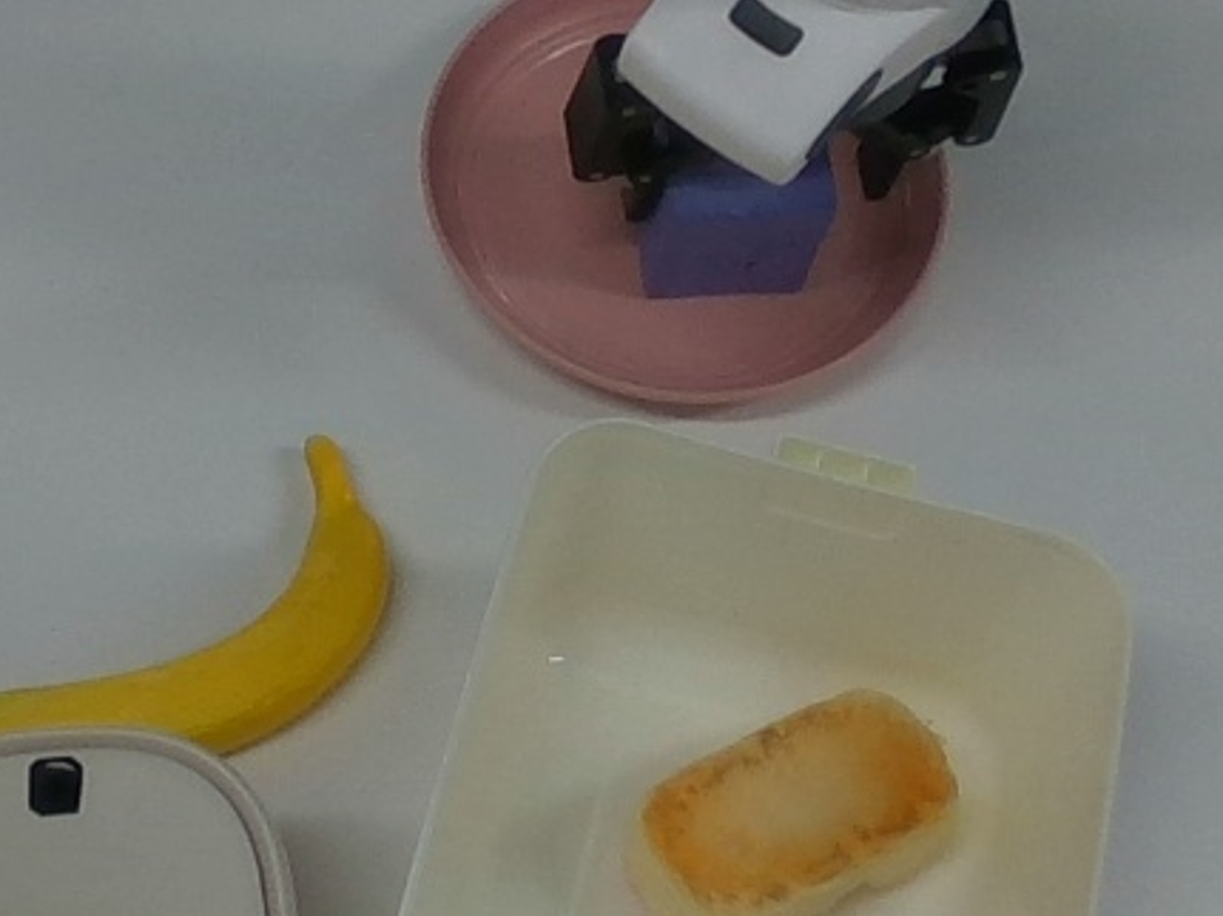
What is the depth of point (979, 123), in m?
0.885
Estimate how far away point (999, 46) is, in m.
0.849
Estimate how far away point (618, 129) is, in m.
0.860
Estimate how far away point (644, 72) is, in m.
0.747
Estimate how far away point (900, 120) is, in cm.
87.9
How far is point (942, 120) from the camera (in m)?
0.896
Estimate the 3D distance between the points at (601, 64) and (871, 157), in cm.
13.9
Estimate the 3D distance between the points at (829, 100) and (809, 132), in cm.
1.1
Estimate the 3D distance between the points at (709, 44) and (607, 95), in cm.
11.4
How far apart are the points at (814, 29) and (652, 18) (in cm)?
4.7
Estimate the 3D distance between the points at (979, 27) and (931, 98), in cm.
5.1
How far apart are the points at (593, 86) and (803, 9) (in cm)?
14.0
